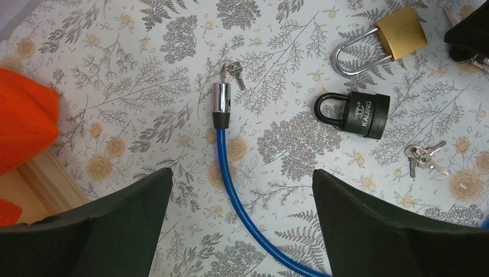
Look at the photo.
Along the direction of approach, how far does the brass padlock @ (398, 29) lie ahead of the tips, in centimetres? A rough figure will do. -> Approx. 23 centimetres.
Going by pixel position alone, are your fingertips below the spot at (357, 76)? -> Yes.
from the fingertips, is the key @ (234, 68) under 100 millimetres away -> No.
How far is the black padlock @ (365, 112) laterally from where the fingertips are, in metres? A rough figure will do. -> Right: 0.15 metres.
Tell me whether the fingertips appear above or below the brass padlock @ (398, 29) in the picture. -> Below.
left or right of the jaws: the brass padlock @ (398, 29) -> Right.
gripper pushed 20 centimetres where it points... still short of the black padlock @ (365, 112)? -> No.
